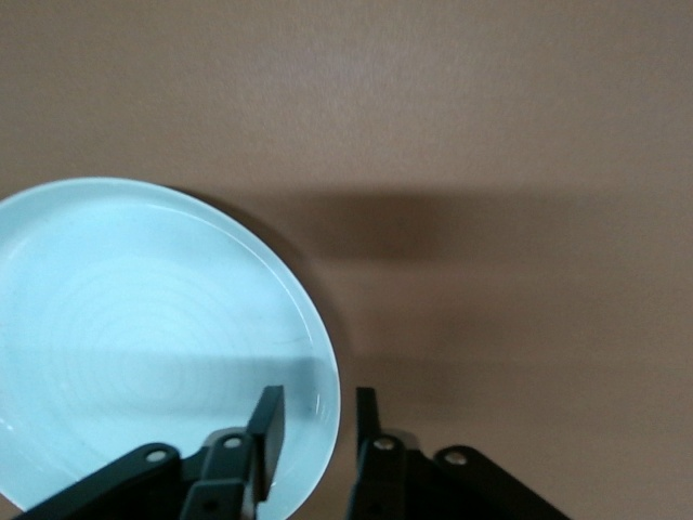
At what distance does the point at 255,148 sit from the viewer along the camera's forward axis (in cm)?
16.8

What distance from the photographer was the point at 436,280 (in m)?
0.176

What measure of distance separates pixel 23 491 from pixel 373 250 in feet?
0.675

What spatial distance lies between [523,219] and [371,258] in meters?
0.063

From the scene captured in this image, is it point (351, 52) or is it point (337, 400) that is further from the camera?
point (337, 400)

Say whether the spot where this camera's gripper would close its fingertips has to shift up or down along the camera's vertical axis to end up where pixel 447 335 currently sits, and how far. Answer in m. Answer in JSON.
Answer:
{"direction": "up", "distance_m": 0.028}

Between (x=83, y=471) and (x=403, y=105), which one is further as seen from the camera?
(x=83, y=471)

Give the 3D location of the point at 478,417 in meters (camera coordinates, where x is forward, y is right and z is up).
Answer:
(0.190, 0.059, -0.071)

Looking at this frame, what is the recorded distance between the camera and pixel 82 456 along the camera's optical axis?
20.4 cm

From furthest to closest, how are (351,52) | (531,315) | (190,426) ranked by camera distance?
(190,426)
(531,315)
(351,52)

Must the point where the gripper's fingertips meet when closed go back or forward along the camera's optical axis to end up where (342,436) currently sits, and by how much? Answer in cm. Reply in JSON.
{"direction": "forward", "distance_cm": 3.4}

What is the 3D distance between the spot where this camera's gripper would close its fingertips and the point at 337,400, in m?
0.017

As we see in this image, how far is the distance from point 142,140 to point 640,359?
0.228 m

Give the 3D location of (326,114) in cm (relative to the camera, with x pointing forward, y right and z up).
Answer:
(16.2, -0.9, 5.7)

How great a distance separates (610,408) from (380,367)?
103mm

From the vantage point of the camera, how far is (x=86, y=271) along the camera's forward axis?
7.24 inches

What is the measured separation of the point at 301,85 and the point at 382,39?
3.5 cm

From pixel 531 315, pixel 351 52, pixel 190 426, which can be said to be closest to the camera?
pixel 351 52

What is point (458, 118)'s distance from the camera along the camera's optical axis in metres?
0.159

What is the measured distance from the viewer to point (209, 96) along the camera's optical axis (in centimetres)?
16.4

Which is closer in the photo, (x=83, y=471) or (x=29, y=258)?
(x=29, y=258)

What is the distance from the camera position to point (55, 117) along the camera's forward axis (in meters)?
0.170

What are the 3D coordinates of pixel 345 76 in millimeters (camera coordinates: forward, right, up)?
(159, -1, 70)

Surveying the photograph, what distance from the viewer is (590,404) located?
0.184 metres

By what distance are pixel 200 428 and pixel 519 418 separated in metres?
0.148

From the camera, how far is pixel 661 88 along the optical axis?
0.152 m

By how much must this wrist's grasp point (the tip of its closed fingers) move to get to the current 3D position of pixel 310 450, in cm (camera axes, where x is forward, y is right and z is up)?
(2.8, -0.7, -2.7)
